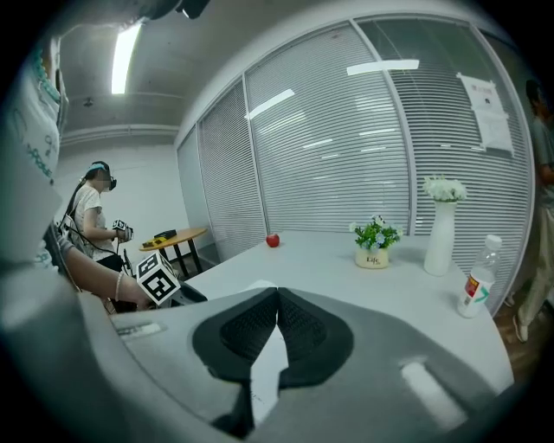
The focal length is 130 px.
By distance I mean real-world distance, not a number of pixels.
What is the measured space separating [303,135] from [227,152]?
0.917 meters

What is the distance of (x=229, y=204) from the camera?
4.883 ft

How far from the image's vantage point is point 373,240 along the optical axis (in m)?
0.374

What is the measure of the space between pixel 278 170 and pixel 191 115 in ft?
7.062

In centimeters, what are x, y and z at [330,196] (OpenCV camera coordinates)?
(35.0, -18.0, 83.6)

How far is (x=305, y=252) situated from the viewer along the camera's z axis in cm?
64.3

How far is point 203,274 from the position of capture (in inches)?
21.18

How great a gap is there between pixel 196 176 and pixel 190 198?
0.594m

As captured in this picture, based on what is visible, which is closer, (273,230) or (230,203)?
(273,230)

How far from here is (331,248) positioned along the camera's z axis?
63.0 cm

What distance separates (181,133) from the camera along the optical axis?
1.950m

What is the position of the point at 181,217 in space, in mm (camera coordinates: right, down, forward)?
(-2115, -128, 2461)

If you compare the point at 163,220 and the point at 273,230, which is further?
the point at 163,220

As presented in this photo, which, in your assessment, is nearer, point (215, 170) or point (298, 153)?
point (298, 153)

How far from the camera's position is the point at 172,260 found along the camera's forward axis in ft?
7.813

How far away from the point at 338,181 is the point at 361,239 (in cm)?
49.3

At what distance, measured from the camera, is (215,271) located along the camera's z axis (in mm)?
562
